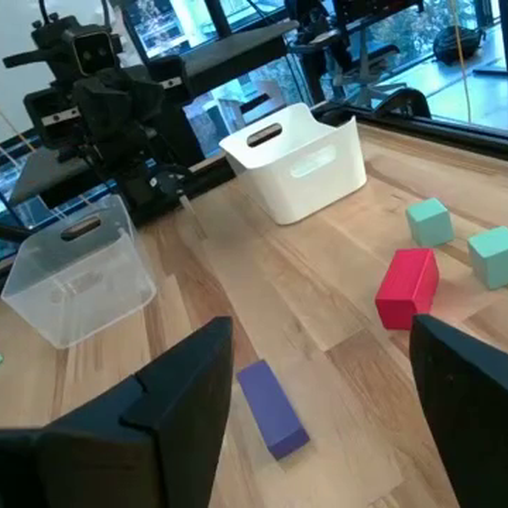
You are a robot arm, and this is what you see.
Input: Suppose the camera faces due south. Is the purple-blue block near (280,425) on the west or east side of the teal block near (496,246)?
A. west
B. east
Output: B
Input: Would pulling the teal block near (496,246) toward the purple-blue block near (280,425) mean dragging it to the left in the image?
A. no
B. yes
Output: B
